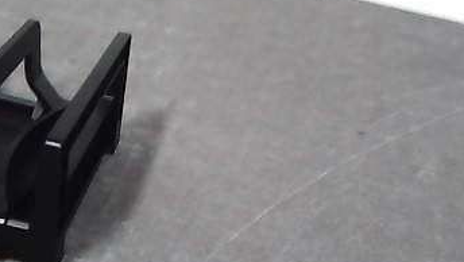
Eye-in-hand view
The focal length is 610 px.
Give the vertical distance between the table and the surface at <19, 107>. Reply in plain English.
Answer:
It's 1.8 centimeters up.
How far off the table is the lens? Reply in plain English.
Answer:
It's 23.7 centimeters up.
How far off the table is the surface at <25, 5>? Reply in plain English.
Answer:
Its height is 0.0 centimeters.
